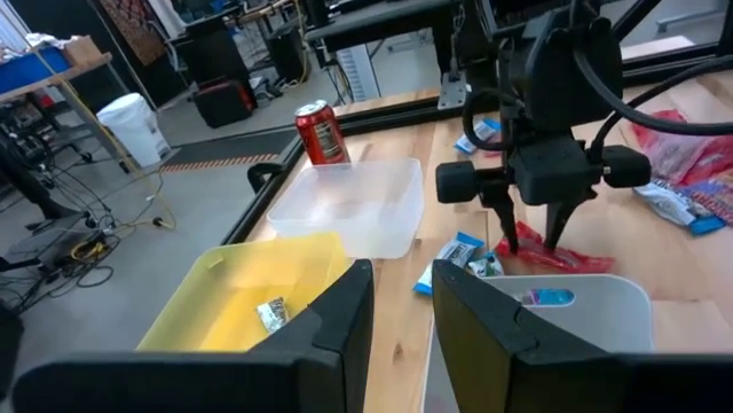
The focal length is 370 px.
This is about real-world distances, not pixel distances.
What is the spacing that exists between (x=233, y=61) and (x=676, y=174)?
169.73 inches

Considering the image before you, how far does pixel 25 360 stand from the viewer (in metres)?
1.89

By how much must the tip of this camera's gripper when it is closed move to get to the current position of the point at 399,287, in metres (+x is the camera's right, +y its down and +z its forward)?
(0.022, 0.065, 0.298)

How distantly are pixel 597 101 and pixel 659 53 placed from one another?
0.54 metres

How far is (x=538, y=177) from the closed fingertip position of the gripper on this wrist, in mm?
219

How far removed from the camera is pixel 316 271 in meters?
0.44

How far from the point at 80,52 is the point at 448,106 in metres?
4.15

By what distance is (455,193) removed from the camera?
14.22 inches

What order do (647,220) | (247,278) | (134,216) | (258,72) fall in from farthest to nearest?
(258,72) → (134,216) → (247,278) → (647,220)

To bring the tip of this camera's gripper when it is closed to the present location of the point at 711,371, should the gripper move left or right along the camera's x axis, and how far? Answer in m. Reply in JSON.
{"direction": "right", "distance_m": 0.022}

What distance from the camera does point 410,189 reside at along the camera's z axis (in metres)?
0.44

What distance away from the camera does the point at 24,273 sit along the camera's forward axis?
2.59 metres

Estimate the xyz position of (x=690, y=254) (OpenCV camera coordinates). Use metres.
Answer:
(0.292, 0.040, 0.334)

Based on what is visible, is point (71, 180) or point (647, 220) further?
point (71, 180)

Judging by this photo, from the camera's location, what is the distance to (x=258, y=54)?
15.658ft

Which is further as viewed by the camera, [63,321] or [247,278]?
[63,321]

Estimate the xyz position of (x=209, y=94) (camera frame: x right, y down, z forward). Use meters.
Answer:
(-1.692, -1.214, 3.889)

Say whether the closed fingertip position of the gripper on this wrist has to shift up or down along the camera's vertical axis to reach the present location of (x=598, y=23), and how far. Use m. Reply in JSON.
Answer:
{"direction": "up", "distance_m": 0.133}

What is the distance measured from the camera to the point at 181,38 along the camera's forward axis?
12.722ft

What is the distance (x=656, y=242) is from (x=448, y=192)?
207 mm

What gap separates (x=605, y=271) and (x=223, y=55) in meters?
4.38

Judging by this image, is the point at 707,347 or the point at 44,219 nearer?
the point at 707,347

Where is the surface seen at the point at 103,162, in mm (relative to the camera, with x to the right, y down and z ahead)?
(-3036, -545, 4196)

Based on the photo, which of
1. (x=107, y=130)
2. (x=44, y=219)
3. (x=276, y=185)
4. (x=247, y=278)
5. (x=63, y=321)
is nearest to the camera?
(x=247, y=278)

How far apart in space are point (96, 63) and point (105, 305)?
2696mm

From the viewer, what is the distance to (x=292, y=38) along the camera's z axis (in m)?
4.39

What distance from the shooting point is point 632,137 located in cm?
49.2
